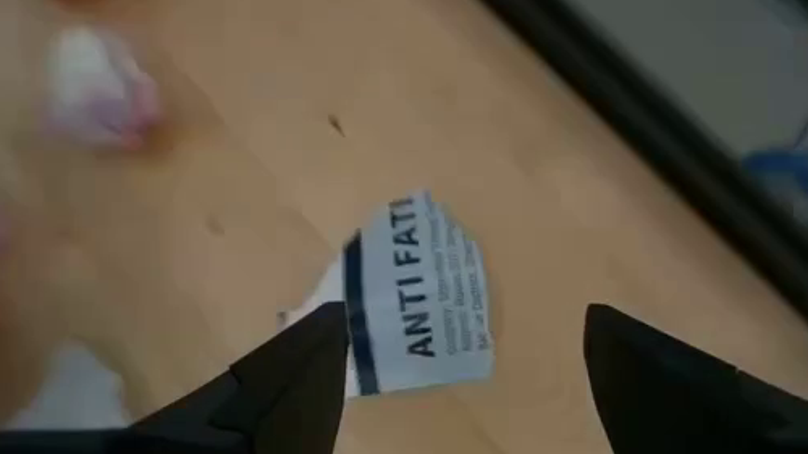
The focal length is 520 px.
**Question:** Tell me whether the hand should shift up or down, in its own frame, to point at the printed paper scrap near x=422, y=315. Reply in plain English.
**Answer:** Go down.

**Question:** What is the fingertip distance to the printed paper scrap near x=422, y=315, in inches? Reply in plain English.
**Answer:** About 4.8 inches straight-line.

